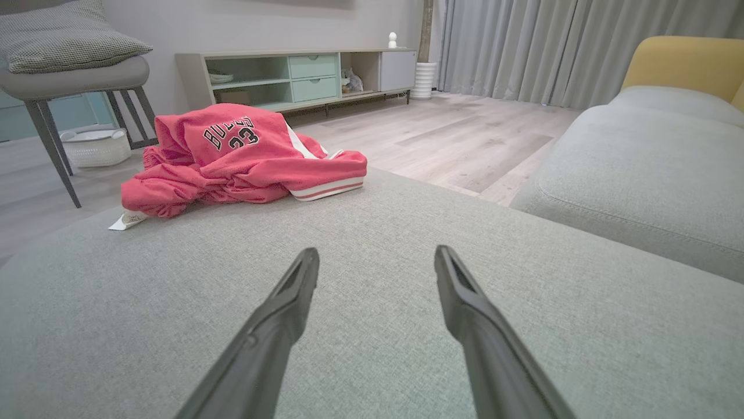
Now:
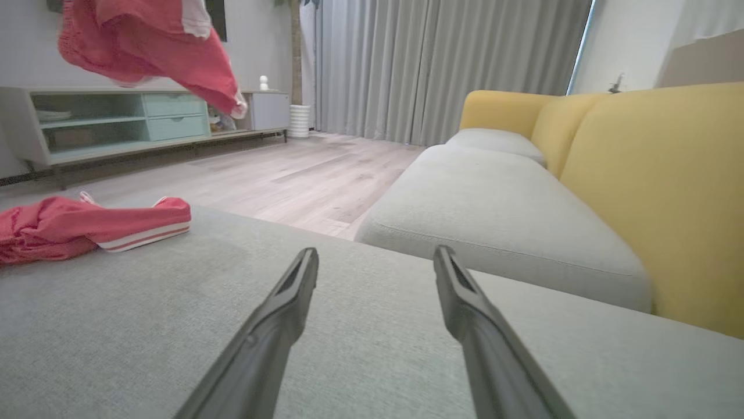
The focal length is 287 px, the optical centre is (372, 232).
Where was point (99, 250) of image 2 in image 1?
[290, 197]
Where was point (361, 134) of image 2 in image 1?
[489, 93]
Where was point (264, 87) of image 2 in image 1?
[392, 45]
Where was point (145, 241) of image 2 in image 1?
[328, 192]
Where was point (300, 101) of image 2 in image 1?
[426, 58]
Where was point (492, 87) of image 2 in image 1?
[675, 32]
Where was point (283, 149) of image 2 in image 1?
[405, 110]
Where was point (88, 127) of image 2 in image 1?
[245, 89]
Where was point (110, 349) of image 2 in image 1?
[328, 299]
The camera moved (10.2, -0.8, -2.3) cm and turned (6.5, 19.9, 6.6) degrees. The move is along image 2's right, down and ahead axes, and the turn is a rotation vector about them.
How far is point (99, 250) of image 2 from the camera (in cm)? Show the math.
In image 1: (290, 197)
Lens distortion: too large to triangulate
Depth ≈ 33.0 cm
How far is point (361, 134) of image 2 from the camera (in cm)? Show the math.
In image 1: (489, 93)
Lens distortion: small
Without the rotation = (489, 93) rotated by (-6.5, -19.9, -6.6) degrees = (368, 133)
Disparity in x = 368 − 361 = 7 px, too small to triangulate
Depth ≈ 376.6 cm
